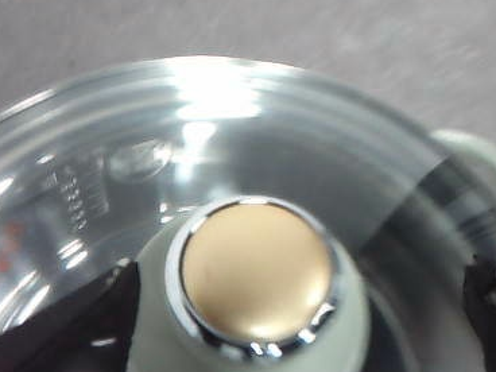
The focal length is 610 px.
What width must the gripper clear to close on the knob seen at (255, 302)? I need it in inches. Answer in a sentence. -> It's about 1.5 inches across.
Tell which is farther away: the knob seen at (255, 302) or the lid seen at (65, 181). Answer in a sentence. -> The lid is further.
